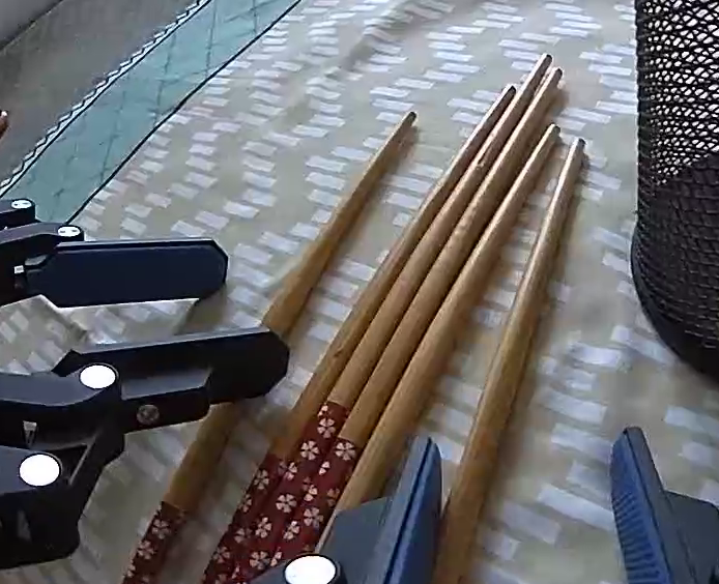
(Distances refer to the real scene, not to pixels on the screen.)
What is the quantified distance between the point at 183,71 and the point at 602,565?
29.5cm

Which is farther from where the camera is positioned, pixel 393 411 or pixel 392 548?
pixel 393 411

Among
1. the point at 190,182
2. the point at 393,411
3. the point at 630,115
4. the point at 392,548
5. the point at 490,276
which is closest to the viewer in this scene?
the point at 392,548

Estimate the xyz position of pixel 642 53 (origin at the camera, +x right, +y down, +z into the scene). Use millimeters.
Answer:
(48, -43, 99)

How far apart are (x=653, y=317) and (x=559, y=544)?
2.26 inches

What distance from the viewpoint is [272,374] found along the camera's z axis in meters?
0.15

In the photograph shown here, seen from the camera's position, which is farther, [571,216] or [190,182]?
[190,182]

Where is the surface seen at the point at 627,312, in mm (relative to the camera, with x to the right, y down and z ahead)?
(63, 5, 141)

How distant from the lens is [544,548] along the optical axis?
0.11 m

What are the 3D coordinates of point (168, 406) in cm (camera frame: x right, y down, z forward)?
(-4.2, 2.4, 13.2)

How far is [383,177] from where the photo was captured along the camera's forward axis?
20.1 cm

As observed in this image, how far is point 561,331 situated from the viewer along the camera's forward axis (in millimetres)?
144

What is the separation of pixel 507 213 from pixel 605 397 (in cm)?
6.1

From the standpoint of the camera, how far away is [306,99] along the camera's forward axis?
0.25m

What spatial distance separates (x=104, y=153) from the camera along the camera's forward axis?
281mm

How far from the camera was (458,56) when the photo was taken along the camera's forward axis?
0.24 metres

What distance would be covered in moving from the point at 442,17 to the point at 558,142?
0.354ft

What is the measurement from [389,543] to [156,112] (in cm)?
25.5

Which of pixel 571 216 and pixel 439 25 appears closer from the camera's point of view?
pixel 571 216

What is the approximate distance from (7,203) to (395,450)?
0.14m

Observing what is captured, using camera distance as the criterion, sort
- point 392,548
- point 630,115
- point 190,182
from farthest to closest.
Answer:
point 190,182, point 630,115, point 392,548

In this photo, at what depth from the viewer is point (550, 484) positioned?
122 millimetres

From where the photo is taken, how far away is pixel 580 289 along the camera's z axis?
150mm
